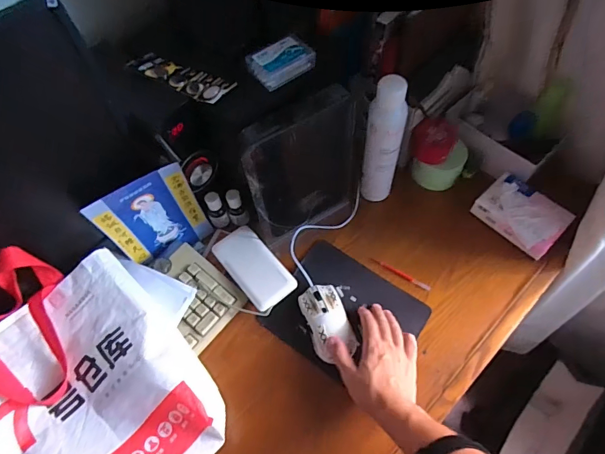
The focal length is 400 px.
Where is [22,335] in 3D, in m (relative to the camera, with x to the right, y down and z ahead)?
(-0.381, 0.147, 0.549)

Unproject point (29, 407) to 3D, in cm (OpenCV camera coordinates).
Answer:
(-35.1, 23.1, 51.9)

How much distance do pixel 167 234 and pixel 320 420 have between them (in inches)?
14.97

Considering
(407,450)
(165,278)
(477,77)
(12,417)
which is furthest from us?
(477,77)

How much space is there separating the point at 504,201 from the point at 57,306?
70.2 cm

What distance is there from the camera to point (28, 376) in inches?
21.04

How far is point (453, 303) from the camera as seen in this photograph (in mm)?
642

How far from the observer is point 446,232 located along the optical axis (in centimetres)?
69.8

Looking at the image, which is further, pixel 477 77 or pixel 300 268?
pixel 477 77

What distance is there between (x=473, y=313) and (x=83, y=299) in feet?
1.897

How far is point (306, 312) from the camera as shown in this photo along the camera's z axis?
0.616 m

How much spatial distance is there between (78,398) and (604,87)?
88.3 cm

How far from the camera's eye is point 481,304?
64.4 cm

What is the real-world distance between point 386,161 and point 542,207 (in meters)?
0.269

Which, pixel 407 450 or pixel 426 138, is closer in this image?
pixel 407 450

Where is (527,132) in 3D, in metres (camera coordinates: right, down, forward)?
(0.408, -0.171, 0.733)

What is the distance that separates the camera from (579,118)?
66.5 cm

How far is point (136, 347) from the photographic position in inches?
20.95

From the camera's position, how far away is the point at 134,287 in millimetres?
578

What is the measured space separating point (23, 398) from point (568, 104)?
91.4 cm

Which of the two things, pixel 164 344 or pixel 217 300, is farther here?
pixel 217 300

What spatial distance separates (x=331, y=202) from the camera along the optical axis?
2.323ft

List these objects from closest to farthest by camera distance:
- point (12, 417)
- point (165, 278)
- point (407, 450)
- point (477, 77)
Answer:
point (407, 450) < point (12, 417) < point (165, 278) < point (477, 77)
